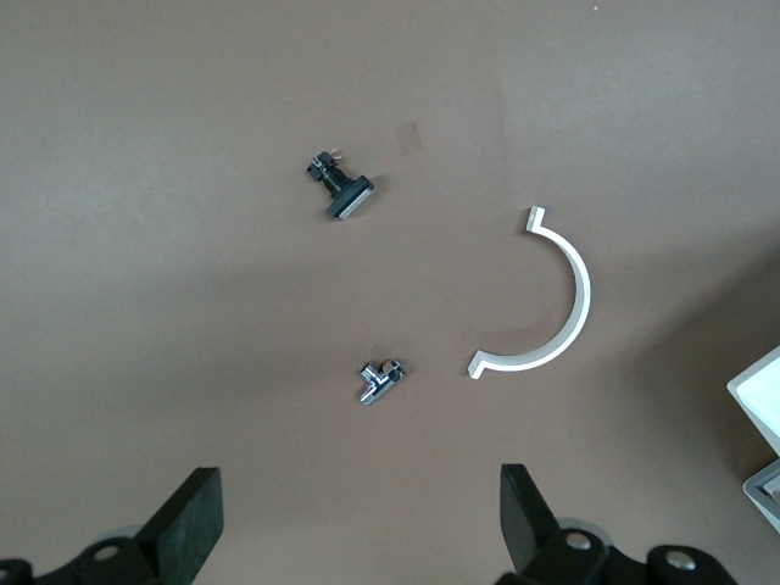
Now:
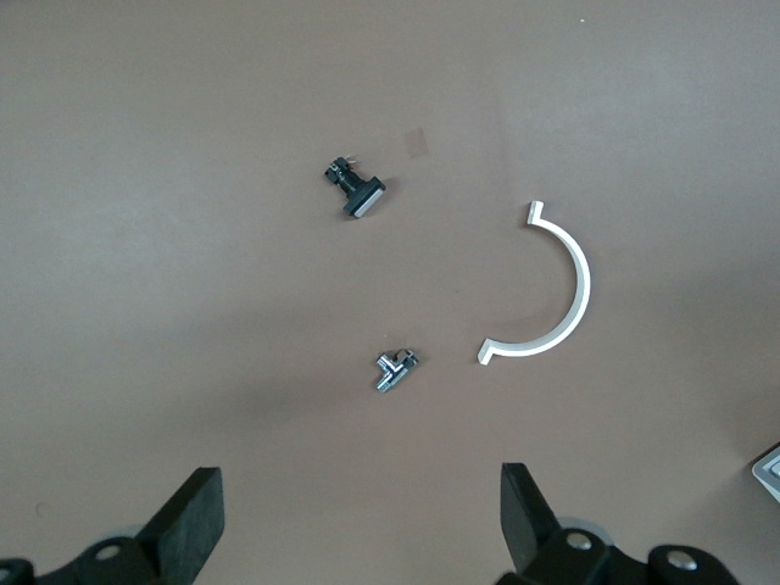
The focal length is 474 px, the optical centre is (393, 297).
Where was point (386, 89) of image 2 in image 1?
[377, 77]
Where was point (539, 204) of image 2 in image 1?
[540, 210]
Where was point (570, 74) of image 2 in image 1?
[580, 68]
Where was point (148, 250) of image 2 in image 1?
[110, 248]
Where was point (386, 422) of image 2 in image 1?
[370, 435]
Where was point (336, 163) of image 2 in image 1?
[320, 159]
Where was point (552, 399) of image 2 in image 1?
[544, 414]
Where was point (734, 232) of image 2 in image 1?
[743, 245]
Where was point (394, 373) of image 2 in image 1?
[379, 385]
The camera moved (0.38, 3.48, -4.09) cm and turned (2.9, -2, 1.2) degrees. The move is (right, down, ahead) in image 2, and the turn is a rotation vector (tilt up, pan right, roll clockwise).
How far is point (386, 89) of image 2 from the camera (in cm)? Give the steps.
Match in image 1: (377, 77)
Lens distortion: small
With the camera's turn undone = (377, 77) rotated by (-2.9, 2, -1.2) degrees = (389, 106)
Shift in y = 106 - 89 = 17 px
Pixels from centre = 106 - 297 = -191 px
Depth = (focal length * move down - pixels from centre * move ahead) / shift = (474 * 3.48 - (-191) * (-4.09)) / 17 = (1649.52 - 781.19) / 17 = 868.33 / 17 = 51.1 cm
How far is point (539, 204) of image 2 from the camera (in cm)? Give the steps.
Match in image 1: (540, 210)
Lens distortion: small
With the camera's turn undone = (540, 210) rotated by (-2.9, 2, -1.2) degrees = (555, 231)
Shift in y = 231 - 204 = 27 px
Pixels from centre = 231 - 297 = -66 px
Depth = (focal length * move down - pixels from centre * move ahead) / shift = (474 * 3.48 - (-66) * (-4.09)) / 27 = (1649.52 - 269.94) / 27 = 1379.58 / 27 = 51.1 cm
